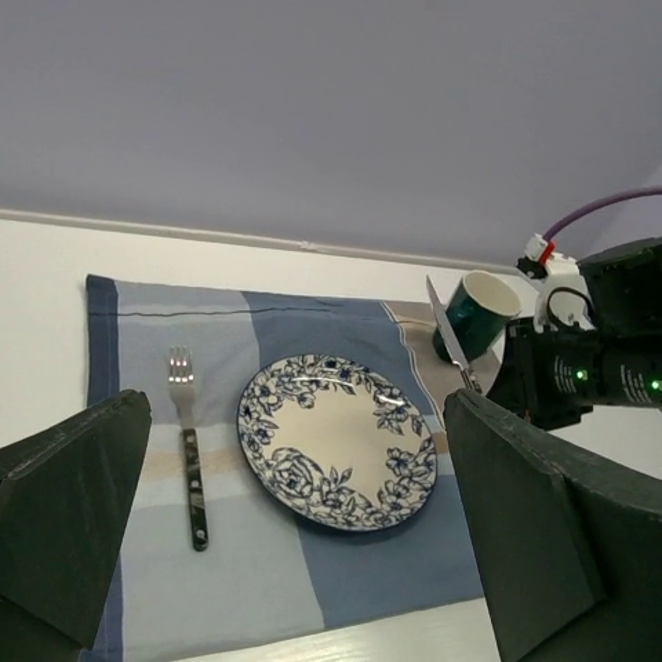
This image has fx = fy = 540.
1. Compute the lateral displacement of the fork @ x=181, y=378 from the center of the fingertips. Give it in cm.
left by 13.4 cm
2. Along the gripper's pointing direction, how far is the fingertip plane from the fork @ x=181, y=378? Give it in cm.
23.7 cm
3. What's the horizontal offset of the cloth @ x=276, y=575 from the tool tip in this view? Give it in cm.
left by 2.9 cm
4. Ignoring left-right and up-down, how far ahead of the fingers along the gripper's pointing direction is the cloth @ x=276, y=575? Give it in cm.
4.7 cm
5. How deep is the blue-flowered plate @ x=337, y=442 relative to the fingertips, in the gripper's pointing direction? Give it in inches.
7.4 in
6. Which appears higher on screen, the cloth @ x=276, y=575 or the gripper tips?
the gripper tips
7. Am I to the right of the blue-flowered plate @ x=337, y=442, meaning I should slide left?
no
